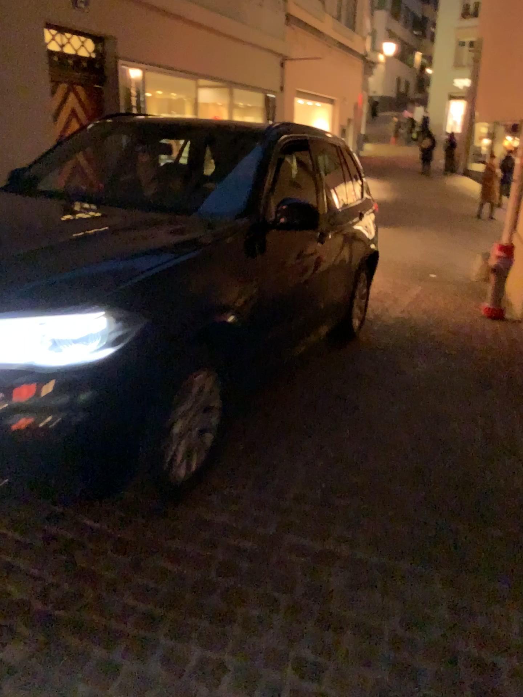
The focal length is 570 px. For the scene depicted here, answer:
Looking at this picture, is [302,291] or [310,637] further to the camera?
[302,291]

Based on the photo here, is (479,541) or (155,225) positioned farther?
(155,225)

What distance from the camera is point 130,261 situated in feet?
7.31

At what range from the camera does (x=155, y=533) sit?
89.8 inches

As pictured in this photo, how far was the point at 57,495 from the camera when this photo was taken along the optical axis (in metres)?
2.42

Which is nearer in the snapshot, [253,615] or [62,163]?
[253,615]

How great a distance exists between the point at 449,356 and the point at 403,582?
9.30 ft

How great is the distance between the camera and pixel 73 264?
2.18m

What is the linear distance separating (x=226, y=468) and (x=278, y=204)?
1.44 metres

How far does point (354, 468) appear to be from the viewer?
2.78 meters

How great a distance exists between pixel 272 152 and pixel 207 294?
4.20 ft

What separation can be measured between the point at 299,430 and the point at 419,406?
855mm

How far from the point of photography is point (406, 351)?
4.66 metres

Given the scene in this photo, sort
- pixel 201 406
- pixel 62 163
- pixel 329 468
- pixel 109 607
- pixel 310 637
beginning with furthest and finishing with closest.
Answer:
pixel 62 163
pixel 329 468
pixel 201 406
pixel 109 607
pixel 310 637

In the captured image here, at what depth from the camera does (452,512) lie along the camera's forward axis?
7.82 feet

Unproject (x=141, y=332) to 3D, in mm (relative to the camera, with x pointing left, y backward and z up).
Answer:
(435, -2104, 32)

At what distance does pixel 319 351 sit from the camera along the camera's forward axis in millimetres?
4672

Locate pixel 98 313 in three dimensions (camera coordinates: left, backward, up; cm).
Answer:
(59, -208, 10)

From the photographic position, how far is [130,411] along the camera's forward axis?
209 centimetres

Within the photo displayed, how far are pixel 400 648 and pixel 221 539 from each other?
0.81 m

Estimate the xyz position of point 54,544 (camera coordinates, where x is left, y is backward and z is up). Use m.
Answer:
(0.78, -2.17, -0.77)

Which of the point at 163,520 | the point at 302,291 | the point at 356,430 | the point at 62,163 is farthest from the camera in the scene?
the point at 62,163

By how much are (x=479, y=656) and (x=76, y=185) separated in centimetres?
306
